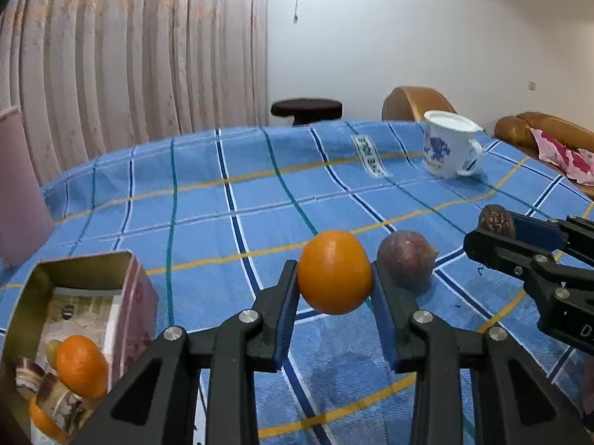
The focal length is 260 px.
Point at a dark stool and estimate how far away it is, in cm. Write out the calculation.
Location: (305, 111)
Endpoints: (270, 111), (342, 111)
Span in the image = 342 - 270 = 72 px
Real span ~ 59.4 cm
Depth = focal length * real span / span in the image = 260 * 59.4 / 72 = 214.5 cm
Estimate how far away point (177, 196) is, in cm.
31.2
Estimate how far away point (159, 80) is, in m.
1.00
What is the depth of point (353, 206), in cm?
31.4
